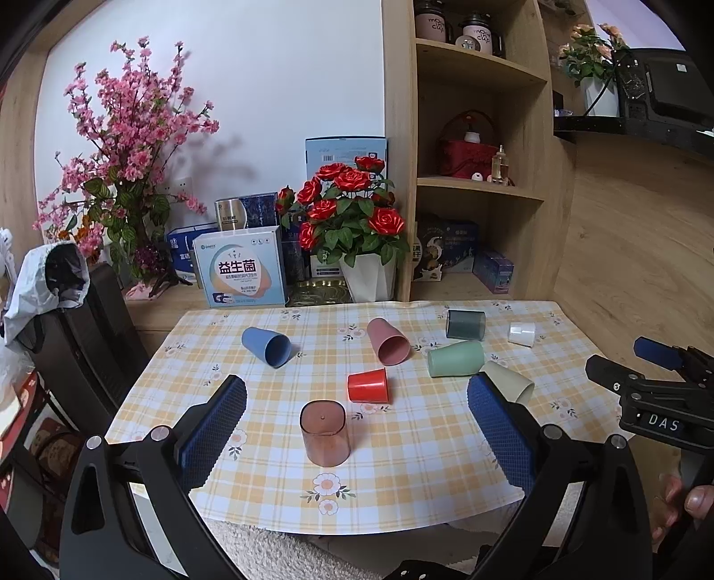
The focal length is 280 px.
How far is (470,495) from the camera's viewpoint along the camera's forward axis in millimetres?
286

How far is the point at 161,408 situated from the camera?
408 mm

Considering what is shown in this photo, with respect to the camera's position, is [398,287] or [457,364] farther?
[398,287]

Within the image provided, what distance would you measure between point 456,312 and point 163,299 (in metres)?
1.001

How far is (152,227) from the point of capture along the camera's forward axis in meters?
0.917

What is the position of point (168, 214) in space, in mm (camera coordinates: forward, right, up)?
(898, -761, 336)

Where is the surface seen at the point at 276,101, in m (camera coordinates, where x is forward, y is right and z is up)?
(0.761, -0.278, 0.689)

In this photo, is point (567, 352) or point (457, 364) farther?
point (567, 352)

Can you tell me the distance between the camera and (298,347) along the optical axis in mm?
600

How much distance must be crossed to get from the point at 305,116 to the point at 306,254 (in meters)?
0.499

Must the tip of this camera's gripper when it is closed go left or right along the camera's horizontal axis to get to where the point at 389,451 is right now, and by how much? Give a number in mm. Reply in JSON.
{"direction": "right", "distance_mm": 53}

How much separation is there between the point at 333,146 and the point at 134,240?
828 millimetres

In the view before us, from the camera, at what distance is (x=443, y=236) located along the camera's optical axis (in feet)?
2.848

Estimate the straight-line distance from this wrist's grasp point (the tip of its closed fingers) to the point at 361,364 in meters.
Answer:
0.435

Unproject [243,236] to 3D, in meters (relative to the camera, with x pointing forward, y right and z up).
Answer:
(0.719, -0.314, 0.169)

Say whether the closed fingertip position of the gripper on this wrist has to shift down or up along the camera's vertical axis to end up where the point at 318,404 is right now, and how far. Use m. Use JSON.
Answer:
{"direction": "down", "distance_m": 0.112}

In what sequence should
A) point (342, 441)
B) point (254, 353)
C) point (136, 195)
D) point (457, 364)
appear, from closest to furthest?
point (342, 441)
point (457, 364)
point (254, 353)
point (136, 195)

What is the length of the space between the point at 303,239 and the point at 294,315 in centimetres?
20.1

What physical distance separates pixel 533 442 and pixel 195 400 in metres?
0.547

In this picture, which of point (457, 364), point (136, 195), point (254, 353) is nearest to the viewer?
point (457, 364)

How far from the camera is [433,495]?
11.66 inches

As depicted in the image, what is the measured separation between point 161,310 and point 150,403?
0.498 meters

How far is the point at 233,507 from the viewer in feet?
0.881

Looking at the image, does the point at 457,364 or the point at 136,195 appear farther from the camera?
the point at 136,195

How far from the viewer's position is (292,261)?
89.7cm

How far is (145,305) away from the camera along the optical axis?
82.4cm

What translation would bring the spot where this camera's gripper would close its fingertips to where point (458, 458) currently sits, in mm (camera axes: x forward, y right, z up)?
(216, 158, -212)
